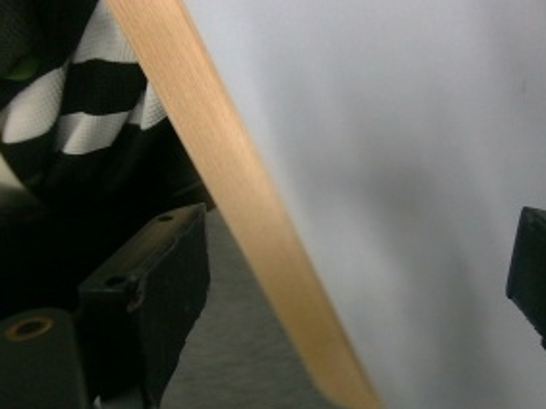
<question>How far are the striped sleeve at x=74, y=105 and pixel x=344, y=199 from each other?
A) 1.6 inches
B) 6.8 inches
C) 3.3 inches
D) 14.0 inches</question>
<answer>B</answer>
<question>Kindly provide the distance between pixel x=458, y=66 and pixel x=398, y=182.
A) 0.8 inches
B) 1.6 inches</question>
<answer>B</answer>
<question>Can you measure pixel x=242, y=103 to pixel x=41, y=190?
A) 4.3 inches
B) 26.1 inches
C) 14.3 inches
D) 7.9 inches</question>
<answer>D</answer>
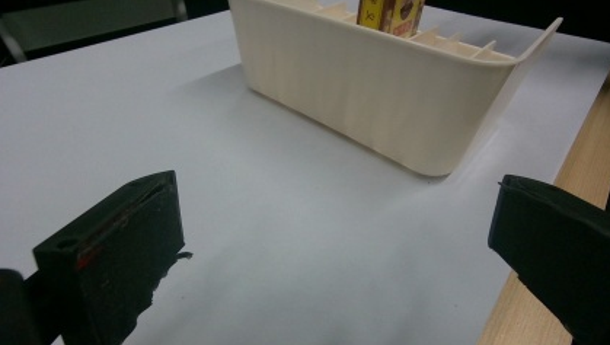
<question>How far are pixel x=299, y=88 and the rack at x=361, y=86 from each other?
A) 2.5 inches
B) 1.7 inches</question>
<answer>A</answer>
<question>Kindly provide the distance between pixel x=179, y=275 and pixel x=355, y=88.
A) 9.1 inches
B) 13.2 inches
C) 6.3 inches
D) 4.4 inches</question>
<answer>C</answer>
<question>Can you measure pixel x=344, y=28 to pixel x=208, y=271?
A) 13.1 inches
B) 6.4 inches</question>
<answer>B</answer>
